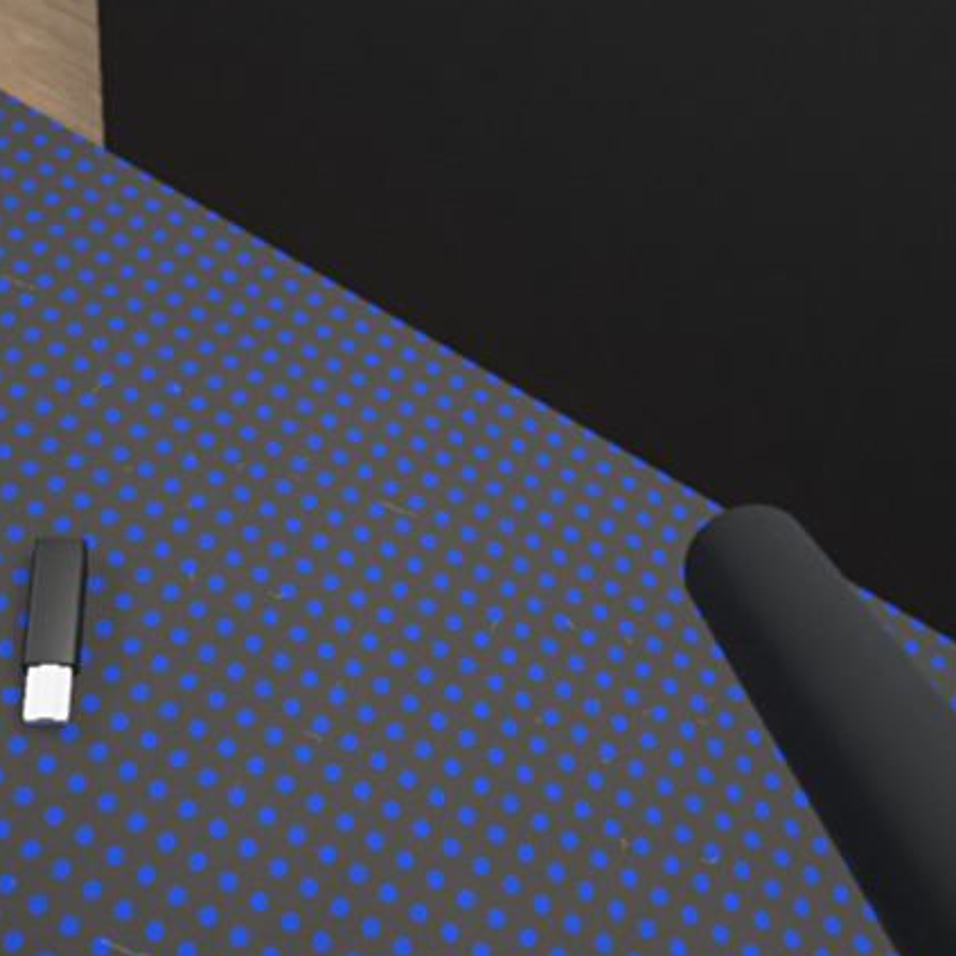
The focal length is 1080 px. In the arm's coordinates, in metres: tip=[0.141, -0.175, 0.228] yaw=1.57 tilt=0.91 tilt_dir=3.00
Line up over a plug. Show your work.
Plug: at (55, 625)
Going straight down, the gripper lands at: (206, 874)
Offset right in the image: about -0.047 m
Offset up in the image: about 0.069 m
Image right, in the arm's axes = (cos(yaw), sin(yaw)) = (cos(1.57), sin(1.57)) = (0.001, 1.000)
Image up, in the arm's axes = (-sin(yaw), cos(yaw)) = (-1.000, 0.001)
Move = offset right * image right + offset up * image up = -0.047 * (0.001, 1.000) + 0.069 * (-1.000, 0.001) = (-0.069, -0.047) m
Target = tip + move = (0.141, -0.175) + (-0.069, -0.047) = (0.072, -0.222) m
Length of the move = sqrt((-0.069)^2 + (-0.047)^2) = 0.083 m
Already lined up (within 0.02 m)? 0.083 >= 0.02, so no
